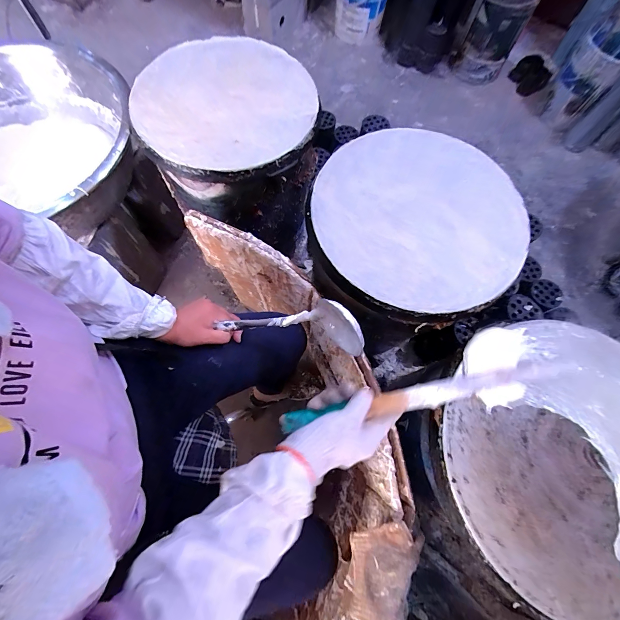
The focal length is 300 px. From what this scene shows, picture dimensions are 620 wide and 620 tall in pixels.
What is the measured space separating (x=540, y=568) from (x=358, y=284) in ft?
1.399

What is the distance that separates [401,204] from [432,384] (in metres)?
0.322

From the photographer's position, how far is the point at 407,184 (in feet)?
1.862

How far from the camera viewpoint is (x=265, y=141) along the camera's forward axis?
1.993ft

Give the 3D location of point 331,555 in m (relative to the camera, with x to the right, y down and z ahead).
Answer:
(0.038, 0.438, 0.538)

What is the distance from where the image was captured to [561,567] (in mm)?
368

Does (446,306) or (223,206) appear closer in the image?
(446,306)

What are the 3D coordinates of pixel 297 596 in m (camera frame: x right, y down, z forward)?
(-0.020, 0.468, 0.494)

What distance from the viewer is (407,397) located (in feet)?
1.352

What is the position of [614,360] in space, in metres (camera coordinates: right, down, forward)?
(0.481, 0.080, 0.477)

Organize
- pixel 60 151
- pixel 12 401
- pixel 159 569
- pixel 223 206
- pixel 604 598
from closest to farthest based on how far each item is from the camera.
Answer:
pixel 12 401 < pixel 159 569 < pixel 604 598 < pixel 223 206 < pixel 60 151

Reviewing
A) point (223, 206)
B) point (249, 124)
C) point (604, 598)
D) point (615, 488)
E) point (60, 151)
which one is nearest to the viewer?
point (604, 598)

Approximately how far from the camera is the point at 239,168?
0.581 metres

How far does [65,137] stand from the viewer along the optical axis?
963mm

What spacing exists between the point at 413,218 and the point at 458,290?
0.151m

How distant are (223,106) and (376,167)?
1.185 ft

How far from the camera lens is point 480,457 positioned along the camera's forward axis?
0.405 meters

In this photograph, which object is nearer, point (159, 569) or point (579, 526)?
point (159, 569)

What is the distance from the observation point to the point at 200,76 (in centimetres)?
68.3

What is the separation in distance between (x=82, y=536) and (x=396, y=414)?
337 millimetres

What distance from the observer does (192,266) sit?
3.955 feet

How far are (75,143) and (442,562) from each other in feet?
5.351

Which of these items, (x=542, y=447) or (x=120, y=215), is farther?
(x=120, y=215)
